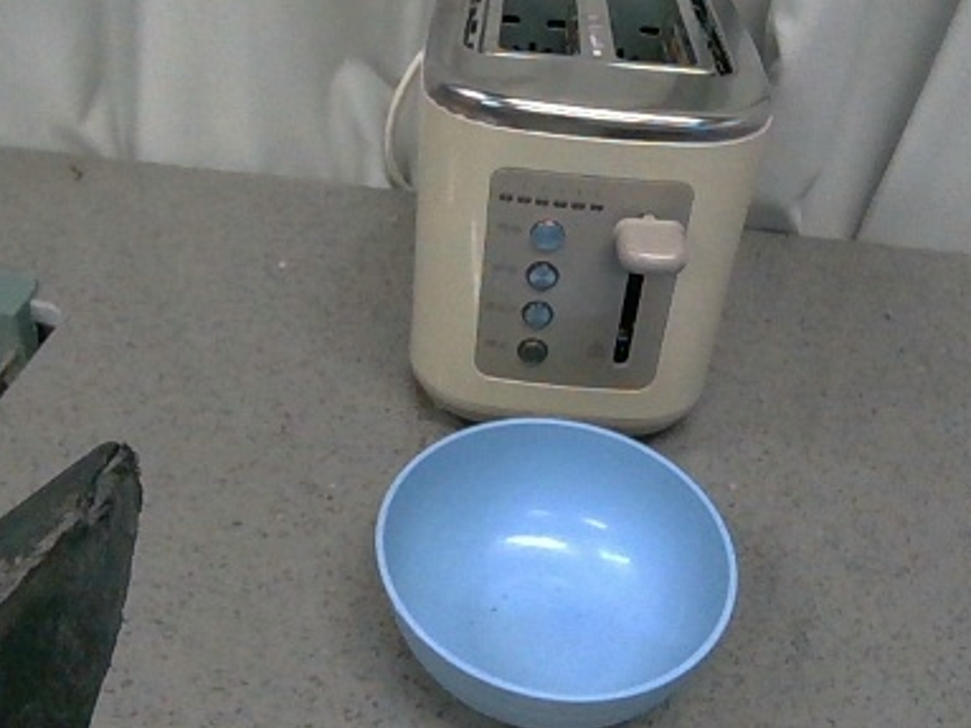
A stop to keep the cream toaster from being dragged toward the gripper should go on which side of the cream toaster, left or right, in the camera's view?
left
Would shifting the gripper slightly leftward, as seen by the camera, bring it nearer to the cream toaster?
no
